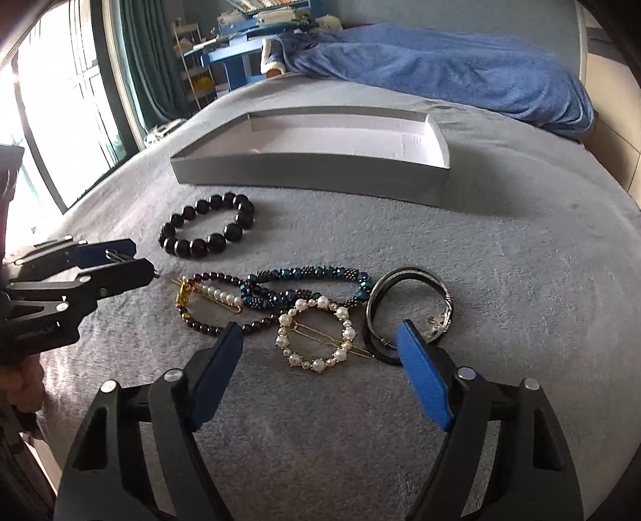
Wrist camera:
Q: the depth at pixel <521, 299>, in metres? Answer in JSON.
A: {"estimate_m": 0.120}
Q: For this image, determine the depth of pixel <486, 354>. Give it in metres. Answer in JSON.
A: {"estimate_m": 0.103}
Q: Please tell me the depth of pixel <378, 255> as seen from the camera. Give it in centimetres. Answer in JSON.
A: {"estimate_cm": 15.8}
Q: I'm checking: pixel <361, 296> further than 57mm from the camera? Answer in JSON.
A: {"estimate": true}
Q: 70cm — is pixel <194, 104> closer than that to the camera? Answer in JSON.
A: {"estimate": false}
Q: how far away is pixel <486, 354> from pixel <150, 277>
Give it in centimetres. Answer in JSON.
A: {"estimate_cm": 20.5}
